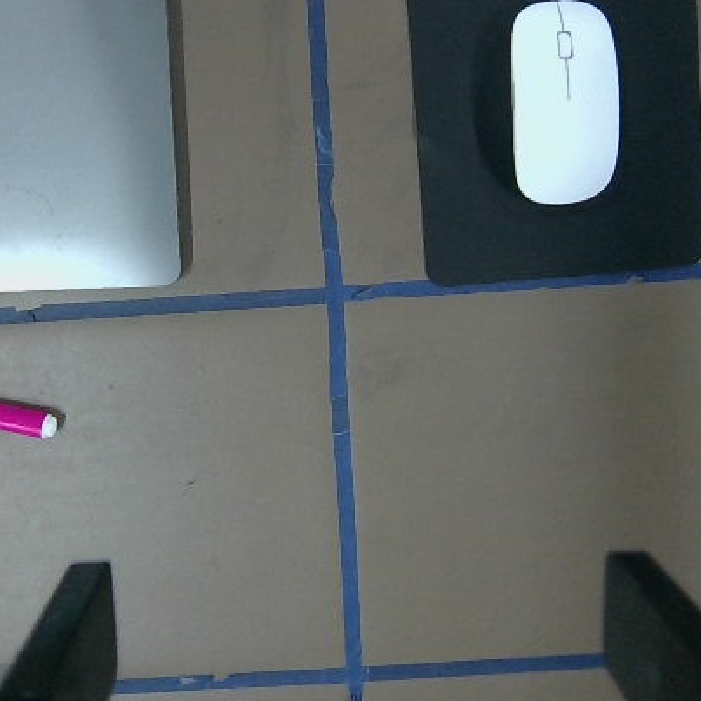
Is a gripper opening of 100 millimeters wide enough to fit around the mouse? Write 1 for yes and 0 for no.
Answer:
1
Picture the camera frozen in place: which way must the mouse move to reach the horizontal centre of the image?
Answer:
left
